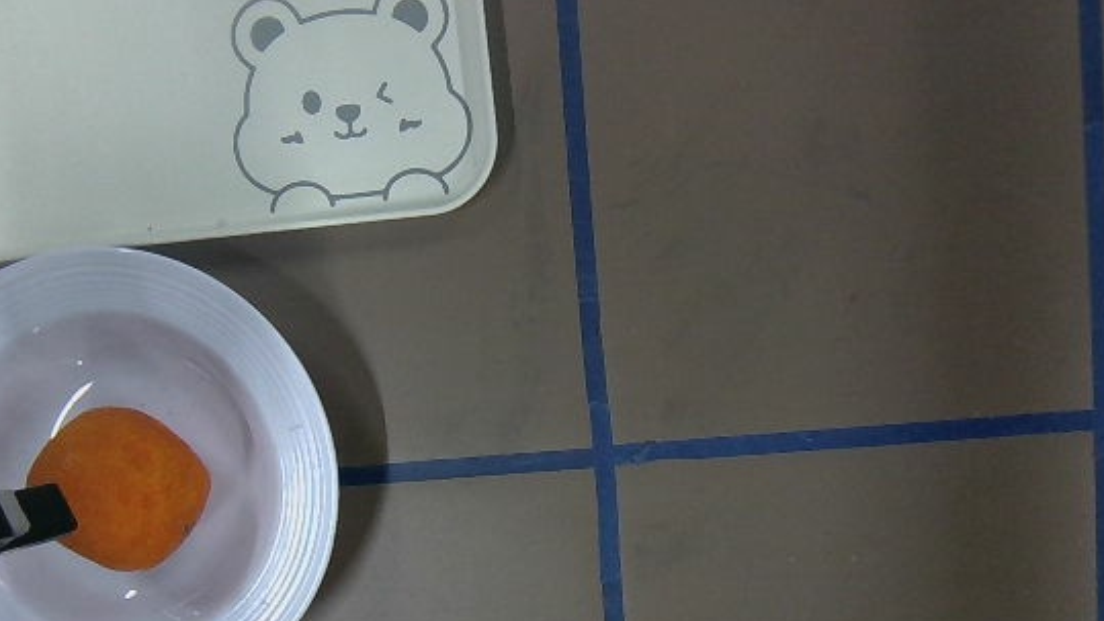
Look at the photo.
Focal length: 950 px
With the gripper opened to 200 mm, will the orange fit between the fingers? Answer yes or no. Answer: Yes.
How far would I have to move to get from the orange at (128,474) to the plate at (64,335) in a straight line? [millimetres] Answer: I get 83 mm.
